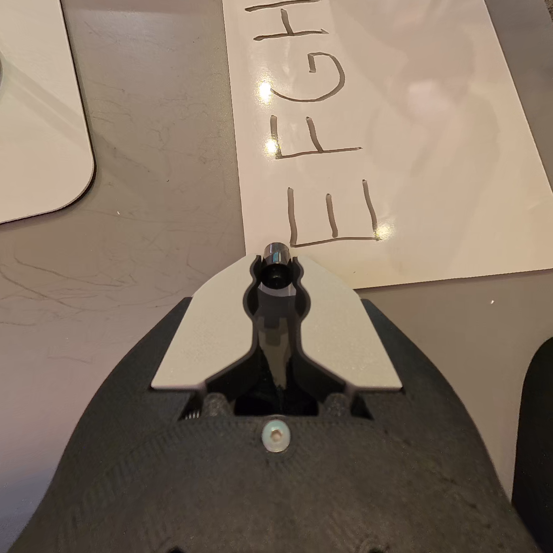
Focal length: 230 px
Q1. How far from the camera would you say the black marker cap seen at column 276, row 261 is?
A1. The camera is 0.120 m from the black marker cap seen at column 276, row 261.

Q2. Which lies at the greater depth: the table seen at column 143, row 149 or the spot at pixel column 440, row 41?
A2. The spot at pixel column 440, row 41, it's more distant.

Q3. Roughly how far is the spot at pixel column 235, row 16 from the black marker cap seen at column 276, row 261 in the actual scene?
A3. Best guess: 0.210 m.

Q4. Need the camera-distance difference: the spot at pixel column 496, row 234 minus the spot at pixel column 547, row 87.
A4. Depth difference is -0.029 m.

